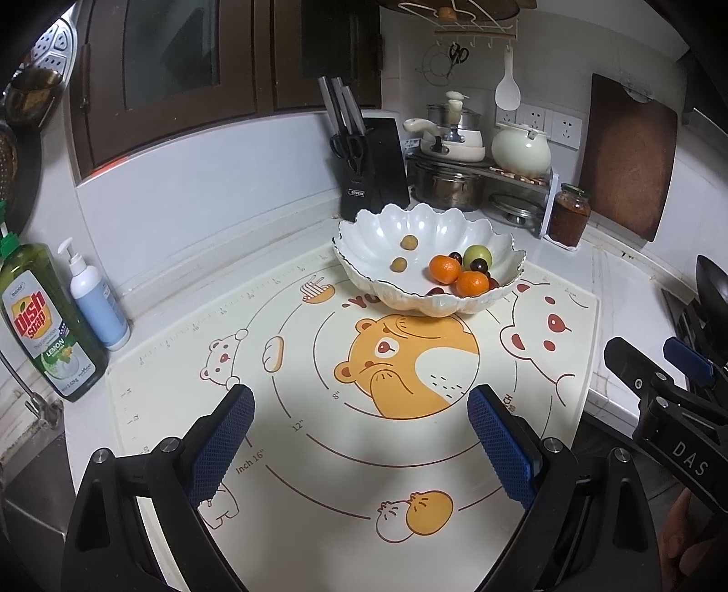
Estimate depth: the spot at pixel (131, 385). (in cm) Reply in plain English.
The spot at pixel (131, 385) is at a depth of 26.6 cm.
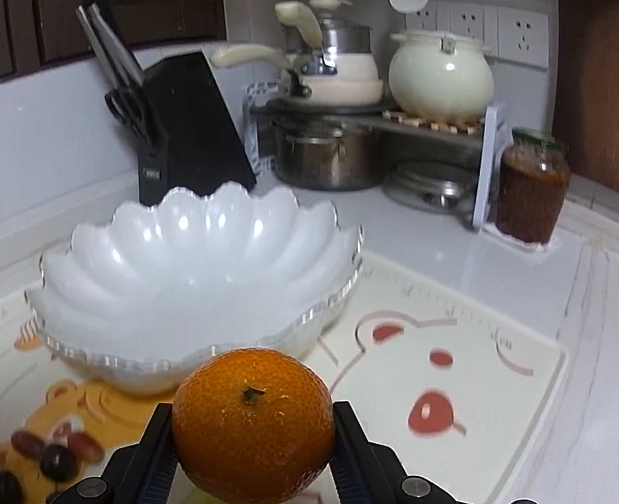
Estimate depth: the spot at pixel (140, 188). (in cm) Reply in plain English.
The spot at pixel (140, 188) is at a depth of 53.9 cm.
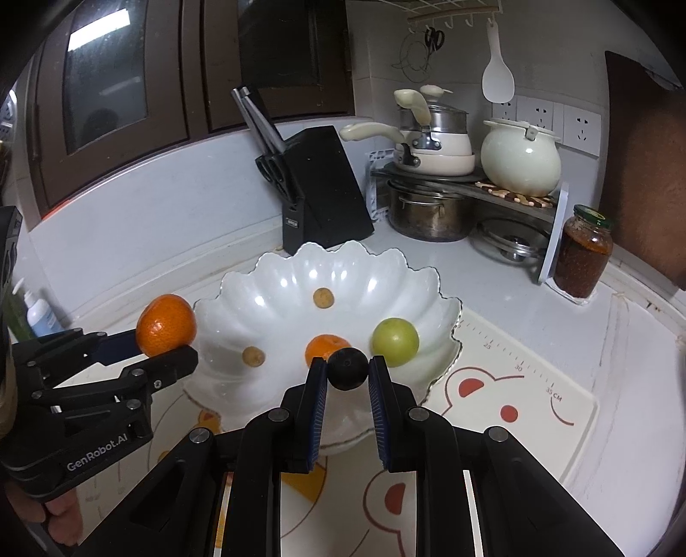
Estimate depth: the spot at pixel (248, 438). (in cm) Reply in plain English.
The spot at pixel (248, 438) is at a depth of 6.3 cm.
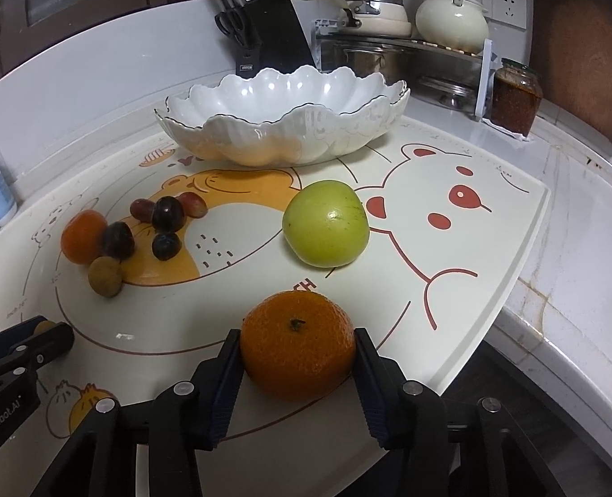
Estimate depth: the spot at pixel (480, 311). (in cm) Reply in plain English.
The spot at pixel (480, 311) is at a depth of 13.6 cm.
